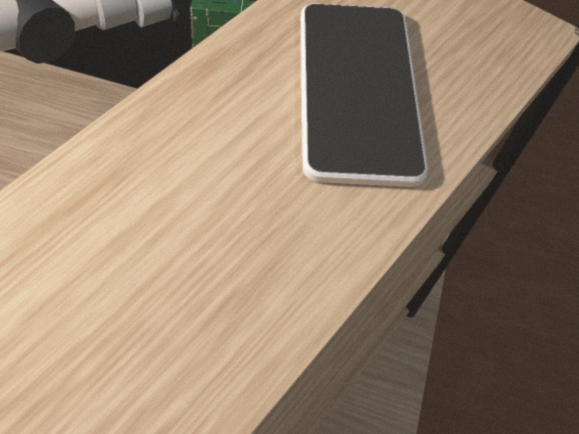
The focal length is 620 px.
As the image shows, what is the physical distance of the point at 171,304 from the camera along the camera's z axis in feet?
0.961

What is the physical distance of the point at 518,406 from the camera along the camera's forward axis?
151.9 cm

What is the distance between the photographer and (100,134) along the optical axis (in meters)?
0.344

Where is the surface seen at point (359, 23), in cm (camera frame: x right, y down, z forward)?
(4.4, -12.4, 40.2)

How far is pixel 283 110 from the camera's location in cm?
36.7

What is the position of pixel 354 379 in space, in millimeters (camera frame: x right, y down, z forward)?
(77, 194, 738)

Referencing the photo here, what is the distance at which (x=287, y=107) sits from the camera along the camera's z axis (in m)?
0.368

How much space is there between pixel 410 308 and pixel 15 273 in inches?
22.75

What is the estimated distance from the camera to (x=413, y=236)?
1.073ft

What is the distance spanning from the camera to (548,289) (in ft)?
5.588

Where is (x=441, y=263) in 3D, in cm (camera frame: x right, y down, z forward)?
(16.6, 5.0, 68.6)

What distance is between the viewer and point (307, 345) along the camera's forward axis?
28.9 centimetres

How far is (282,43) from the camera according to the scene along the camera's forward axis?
0.397m
